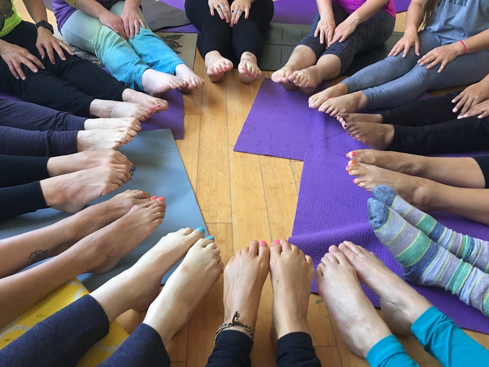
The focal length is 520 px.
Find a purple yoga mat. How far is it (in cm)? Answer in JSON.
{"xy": [284, 124], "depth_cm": 242.8}
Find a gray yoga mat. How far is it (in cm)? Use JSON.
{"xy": [295, 33], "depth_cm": 312.4}
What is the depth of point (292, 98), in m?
2.587
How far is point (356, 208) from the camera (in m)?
2.068
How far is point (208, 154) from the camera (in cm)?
228.8
